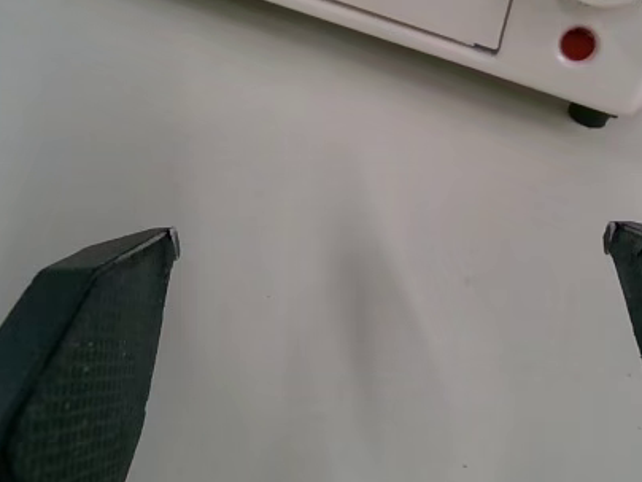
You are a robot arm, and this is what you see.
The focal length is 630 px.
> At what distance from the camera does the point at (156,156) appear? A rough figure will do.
Approximately 23 centimeters.
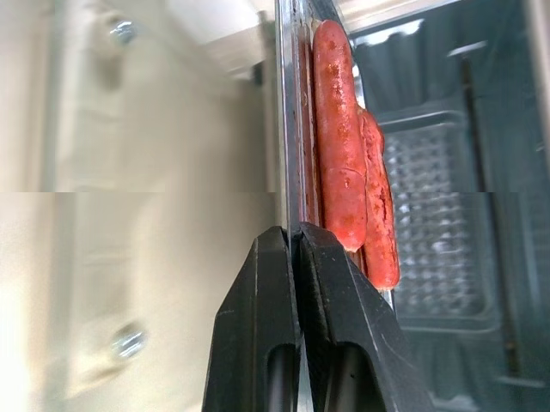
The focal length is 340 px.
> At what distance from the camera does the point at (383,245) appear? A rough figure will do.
Approximately 16 centimeters.
